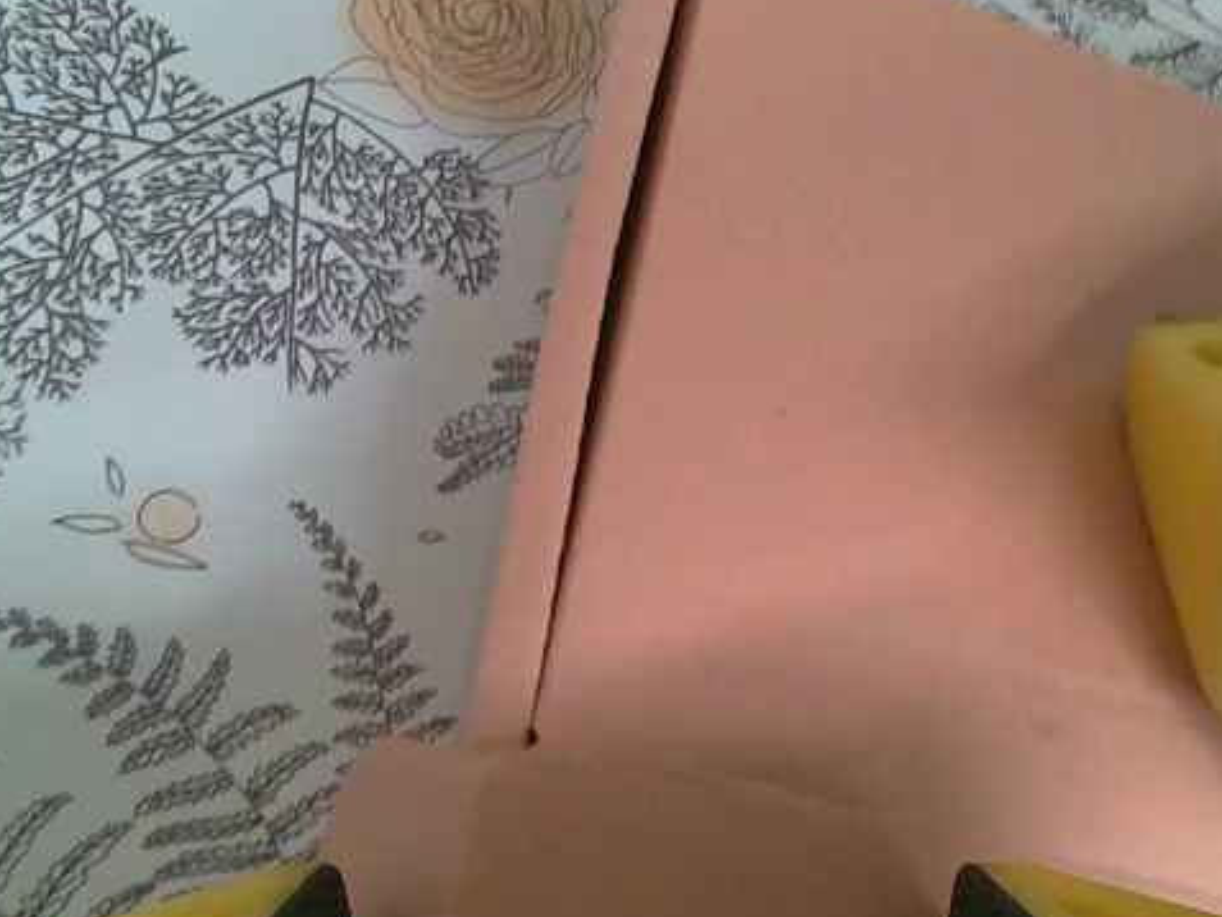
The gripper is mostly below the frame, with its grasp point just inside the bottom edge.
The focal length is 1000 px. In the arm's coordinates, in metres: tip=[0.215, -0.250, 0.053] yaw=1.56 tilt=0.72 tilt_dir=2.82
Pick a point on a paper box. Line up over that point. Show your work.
Paper box: pixel (836, 641)
Where the gripper would land: (650, 912)
Error right in the picture ≈ 0.019 m
Error up in the picture ≈ 0.025 m
Picture right, in the arm's axes = (cos(yaw), sin(yaw)) = (cos(1.56), sin(1.56)) = (0.011, 1.000)
Picture up, in the arm's axes = (-sin(yaw), cos(yaw)) = (-1.000, 0.011)
Move = error right × picture right + error up × picture up = 0.019 × (0.011, 1.000) + 0.025 × (-1.000, 0.011) = (-0.025, 0.019) m
Target = tip + move = (0.215, -0.250) + (-0.025, 0.019) = (0.190, -0.231) m
Length of the move = √((-0.025)² + 0.019²) = 0.031 m
Already lined up (within 0.02 m)? 0.031 ≥ 0.02, so no
